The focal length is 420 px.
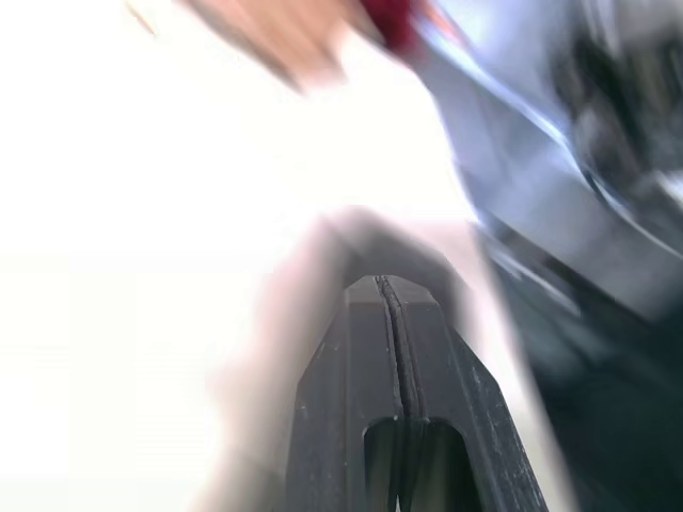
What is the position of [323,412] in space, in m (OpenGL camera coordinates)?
(-0.002, -0.022, -0.059)

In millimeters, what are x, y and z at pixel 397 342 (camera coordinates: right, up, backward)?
(9, -14, -68)

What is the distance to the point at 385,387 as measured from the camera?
61 millimetres

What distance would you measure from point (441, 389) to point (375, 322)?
0.052 feet

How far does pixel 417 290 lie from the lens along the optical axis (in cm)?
8.2

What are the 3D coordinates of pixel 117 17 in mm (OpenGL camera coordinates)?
(-153, 165, -286)

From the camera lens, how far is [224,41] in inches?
14.20

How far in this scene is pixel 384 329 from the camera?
7.0 centimetres

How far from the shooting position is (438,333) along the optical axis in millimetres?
70

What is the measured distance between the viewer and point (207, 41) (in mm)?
343

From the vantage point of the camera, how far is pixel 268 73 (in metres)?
0.370

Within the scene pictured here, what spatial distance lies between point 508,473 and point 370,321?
0.030m

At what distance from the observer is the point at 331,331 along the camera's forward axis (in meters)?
0.073

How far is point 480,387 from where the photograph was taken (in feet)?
0.207
